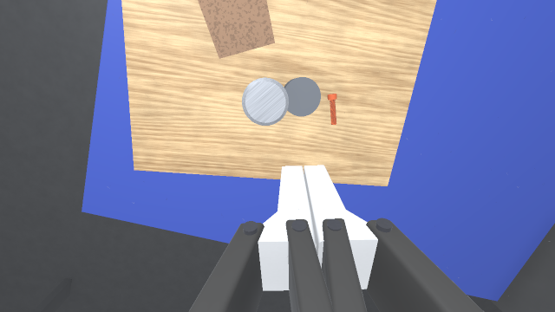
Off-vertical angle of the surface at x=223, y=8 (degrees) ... 66
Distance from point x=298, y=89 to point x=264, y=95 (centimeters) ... 12.3
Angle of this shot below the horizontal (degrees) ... 72
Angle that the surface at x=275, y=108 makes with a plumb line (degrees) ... 90
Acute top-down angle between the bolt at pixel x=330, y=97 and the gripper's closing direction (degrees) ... 84
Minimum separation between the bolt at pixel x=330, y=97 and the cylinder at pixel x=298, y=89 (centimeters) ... 1.7
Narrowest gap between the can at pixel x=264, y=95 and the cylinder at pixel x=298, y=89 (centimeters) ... 0.6
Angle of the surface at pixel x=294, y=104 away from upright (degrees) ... 90
